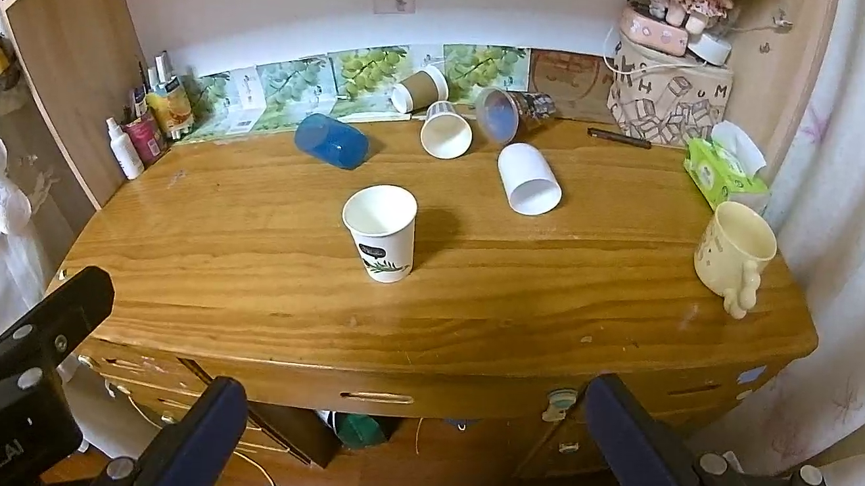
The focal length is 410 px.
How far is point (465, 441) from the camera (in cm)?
99.2
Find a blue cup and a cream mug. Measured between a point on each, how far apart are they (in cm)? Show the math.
Blue cup: at (333, 142), depth: about 55.0 cm
Cream mug: at (734, 254), depth: about 33.6 cm
Gap across the image: about 48.6 cm
Depth gap = 55.0 - 33.6 = 21.4 cm
Distance = sqrt(gap across the image^2 + depth gap^2) = sqrt(48.6^2 + 21.4^2) = 53.1 cm
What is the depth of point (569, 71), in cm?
65.3
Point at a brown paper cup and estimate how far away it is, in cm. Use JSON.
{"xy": [420, 88], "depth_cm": 64.1}
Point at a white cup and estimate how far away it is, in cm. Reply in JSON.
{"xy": [528, 178], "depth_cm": 45.5}
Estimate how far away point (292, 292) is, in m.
0.437
